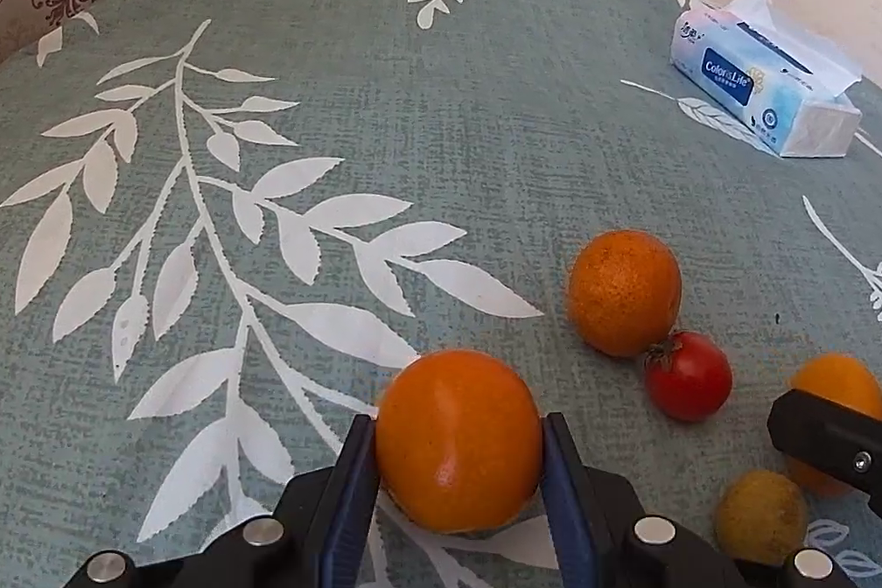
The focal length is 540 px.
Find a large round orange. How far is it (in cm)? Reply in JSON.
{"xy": [456, 418], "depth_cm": 10.4}
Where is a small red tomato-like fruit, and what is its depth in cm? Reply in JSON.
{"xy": [684, 371], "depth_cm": 14.4}
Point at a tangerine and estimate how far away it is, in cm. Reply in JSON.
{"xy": [840, 379], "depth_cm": 13.1}
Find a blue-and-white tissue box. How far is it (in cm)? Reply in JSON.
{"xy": [724, 55], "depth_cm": 29.8}
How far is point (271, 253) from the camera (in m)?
0.170
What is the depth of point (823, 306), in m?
0.201
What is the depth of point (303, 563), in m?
0.073
